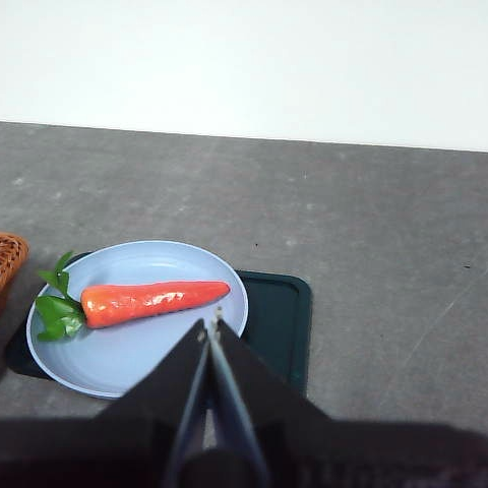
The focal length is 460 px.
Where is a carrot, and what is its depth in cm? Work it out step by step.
Pixel: (107, 304)
Opposite edges: (83, 309), (212, 281)
Size in pixels = √((212 − 83)² + (309 − 281)²) = 132 px
Physical size ≈ 12.4 cm
Distance = focal length × physical size ÷ size in pixels = 460 × 12.4 ÷ 132 = 43.2 cm
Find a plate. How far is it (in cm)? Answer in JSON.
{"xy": [98, 363], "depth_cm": 40.2}
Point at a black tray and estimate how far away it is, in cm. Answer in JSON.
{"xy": [277, 332], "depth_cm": 42.9}
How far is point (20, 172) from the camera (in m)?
0.714
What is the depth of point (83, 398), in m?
0.386
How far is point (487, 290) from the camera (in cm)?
46.9
